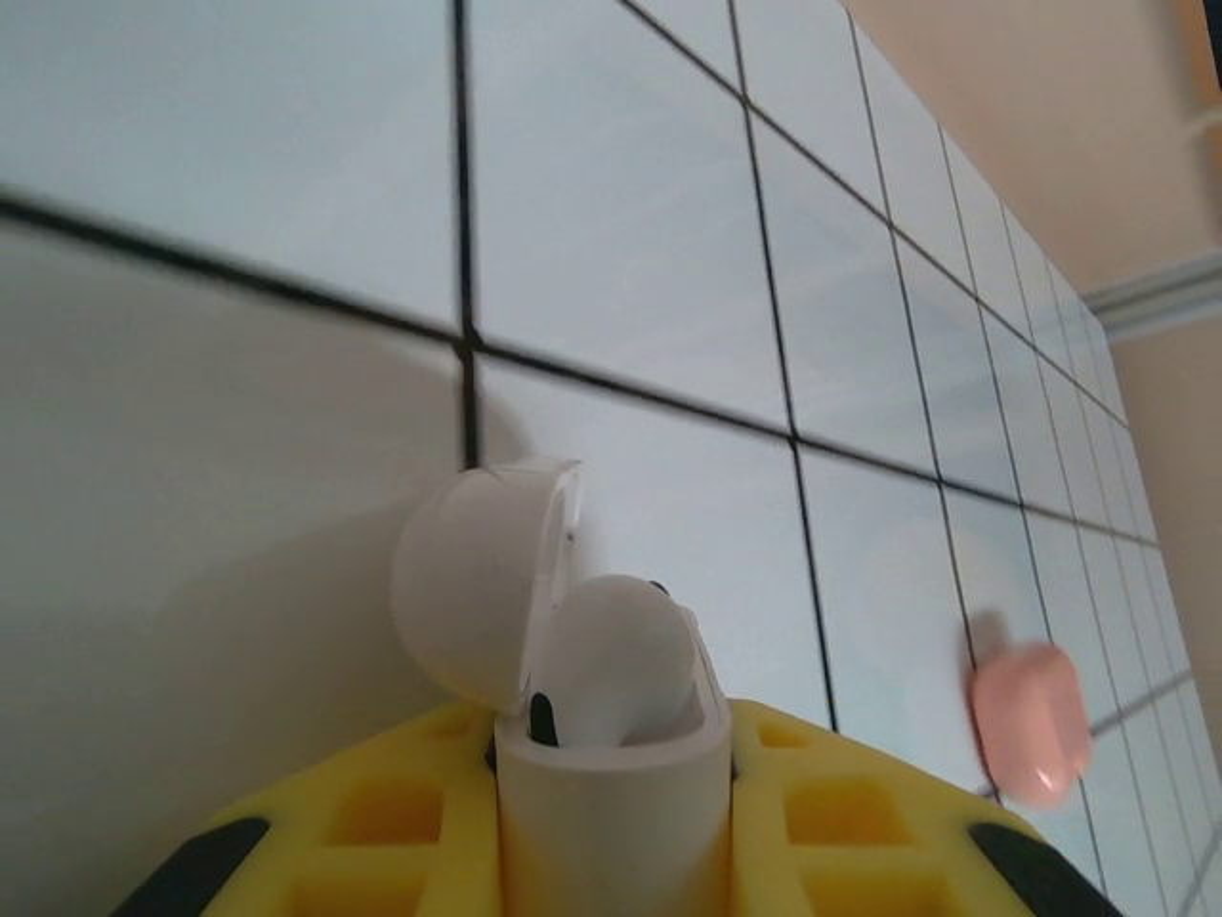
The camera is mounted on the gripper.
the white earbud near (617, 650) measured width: 1.4 centimetres
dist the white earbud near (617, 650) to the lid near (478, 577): 1.5 centimetres
